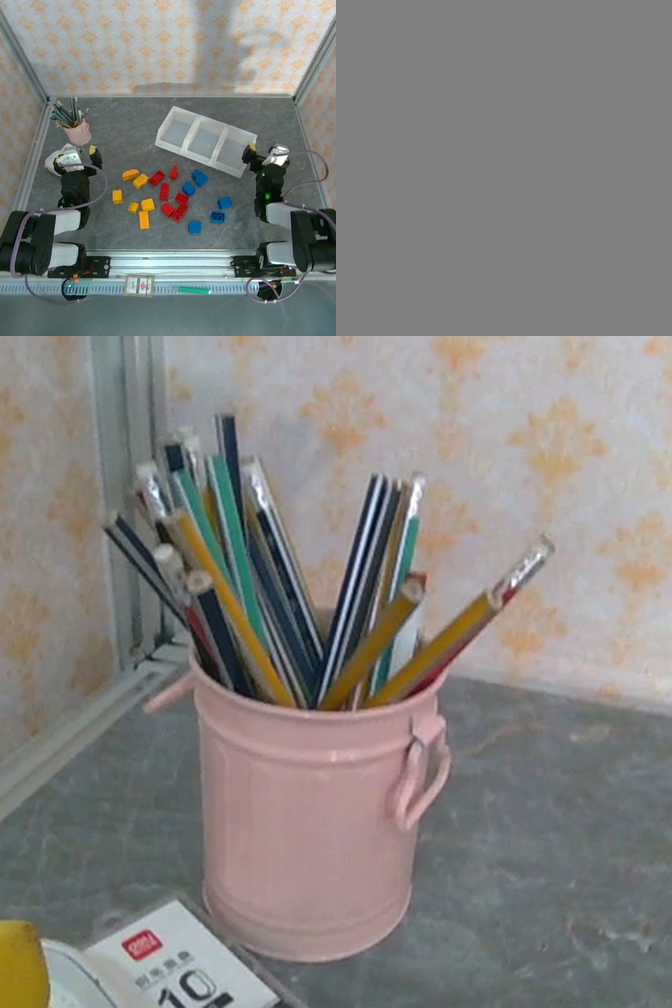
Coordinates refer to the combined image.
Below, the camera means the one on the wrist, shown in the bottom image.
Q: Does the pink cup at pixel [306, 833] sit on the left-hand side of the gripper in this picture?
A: yes
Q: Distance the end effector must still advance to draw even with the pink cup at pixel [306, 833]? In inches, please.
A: roughly 5.5 inches
